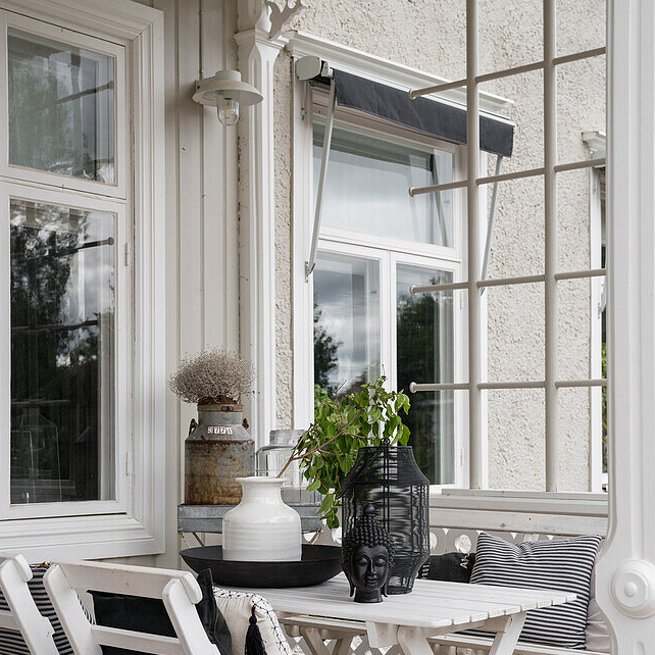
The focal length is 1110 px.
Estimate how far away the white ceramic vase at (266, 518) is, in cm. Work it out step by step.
Edges: (261, 476), (261, 562)
Real size ≈ 25.3 cm
Size in pixels = 562 − 476 = 86 px
Depth = focal length × real size ÷ size in pixels = 1110 × 25.3 ÷ 86 = 326.5 cm
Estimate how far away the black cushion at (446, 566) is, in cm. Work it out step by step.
Edges: (423, 564), (472, 568)
Real size ≈ 18.4 cm
Size in pixels = √((472 − 423)² + (568 − 564)²) = 49 px
Depth = focal length × real size ÷ size in pixels = 1110 × 18.4 ÷ 49 = 416.8 cm
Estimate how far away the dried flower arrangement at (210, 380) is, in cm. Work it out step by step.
Edges: (169, 379), (253, 377)
Real size ≈ 34.6 cm
Size in pixels = √((253 − 169)² + (379 − 377)²) = 84 px
Depth = focal length × real size ÷ size in pixels = 1110 × 34.6 ÷ 84 = 457.2 cm
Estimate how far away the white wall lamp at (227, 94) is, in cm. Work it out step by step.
Edges: (197, 81), (238, 121)
Real size ≈ 24.7 cm
Size in pixels = √((238 − 197)² + (121 − 81)²) = 57 px
Depth = focal length × real size ÷ size in pixels = 1110 × 24.7 ÷ 57 = 481.0 cm
